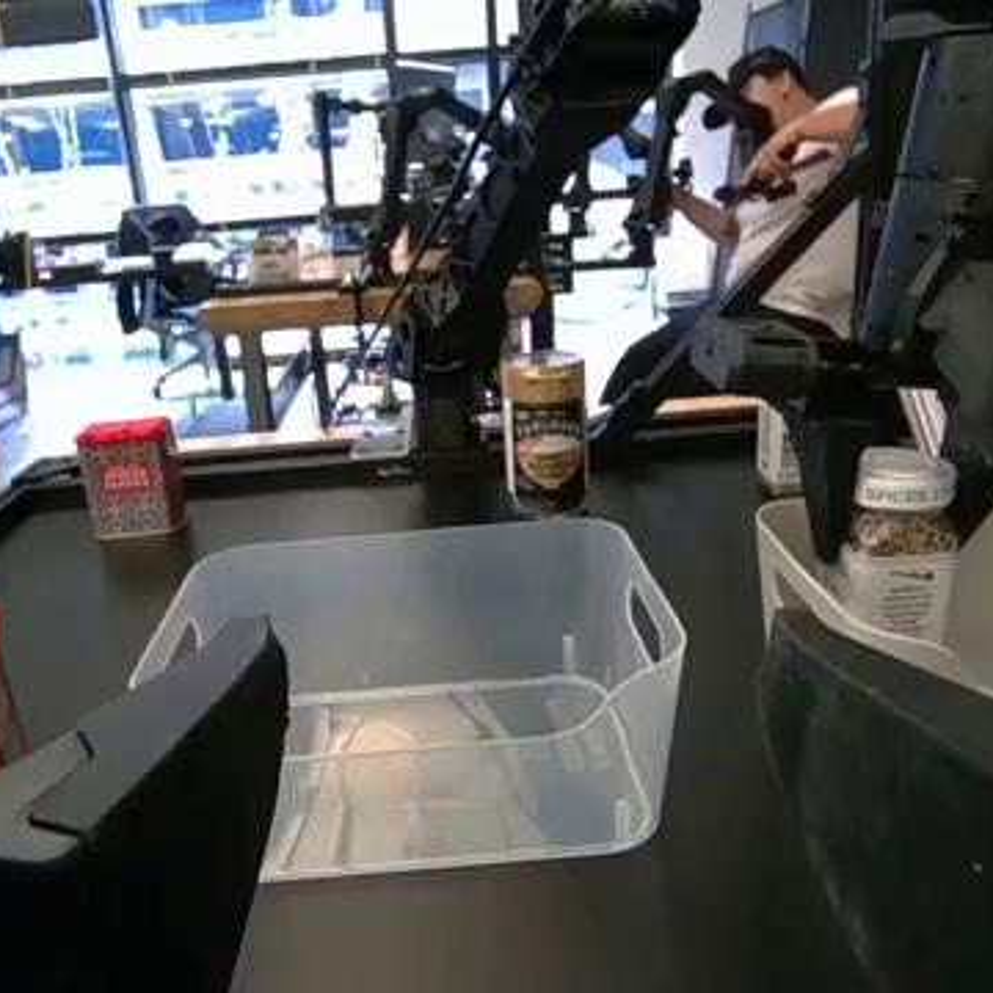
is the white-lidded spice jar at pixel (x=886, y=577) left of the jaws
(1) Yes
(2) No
2
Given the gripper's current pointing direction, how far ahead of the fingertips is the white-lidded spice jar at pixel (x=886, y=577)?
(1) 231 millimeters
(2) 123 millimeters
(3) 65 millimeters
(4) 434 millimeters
1
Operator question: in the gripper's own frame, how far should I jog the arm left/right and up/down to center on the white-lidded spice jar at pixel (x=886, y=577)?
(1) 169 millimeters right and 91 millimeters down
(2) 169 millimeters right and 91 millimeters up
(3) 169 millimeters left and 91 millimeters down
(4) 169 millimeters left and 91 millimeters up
1
